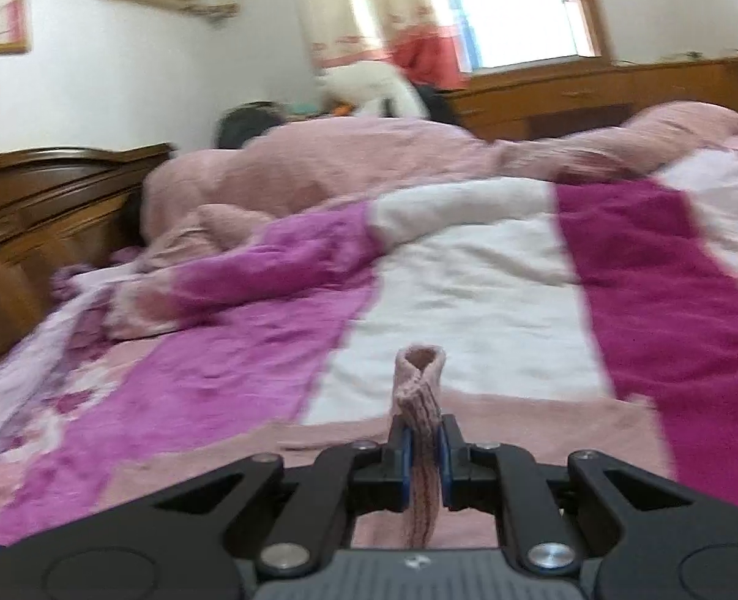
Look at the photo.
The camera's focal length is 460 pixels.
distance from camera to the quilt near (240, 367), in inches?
about 22.9 in
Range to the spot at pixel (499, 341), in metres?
about 0.428 m
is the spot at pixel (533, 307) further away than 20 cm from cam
yes
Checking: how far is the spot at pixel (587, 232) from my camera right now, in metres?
about 0.511 m
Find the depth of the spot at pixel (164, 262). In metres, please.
about 1.000 m
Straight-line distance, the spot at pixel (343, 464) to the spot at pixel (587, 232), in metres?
about 0.516 m
